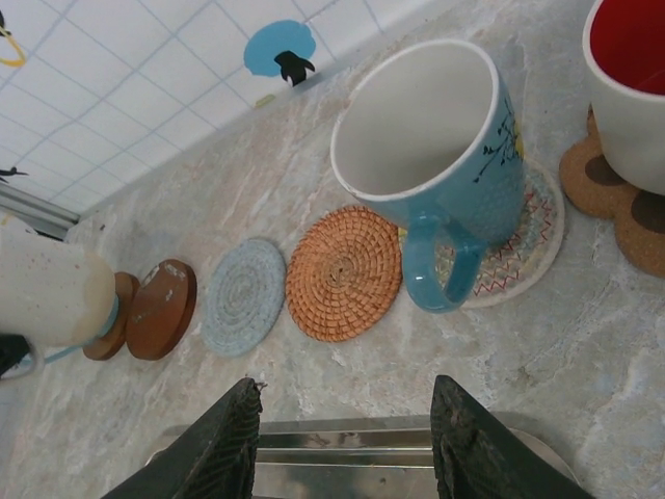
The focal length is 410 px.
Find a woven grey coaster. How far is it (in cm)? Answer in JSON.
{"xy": [245, 291], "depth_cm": 36.3}
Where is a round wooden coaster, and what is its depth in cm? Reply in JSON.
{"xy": [164, 300], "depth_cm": 42.6}
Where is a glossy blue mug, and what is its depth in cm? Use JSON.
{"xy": [426, 148], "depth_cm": 23.2}
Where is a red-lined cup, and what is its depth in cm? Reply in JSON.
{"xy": [624, 30], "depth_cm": 18.3}
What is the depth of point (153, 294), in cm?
44.6
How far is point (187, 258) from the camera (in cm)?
45.3
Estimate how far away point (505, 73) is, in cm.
29.2
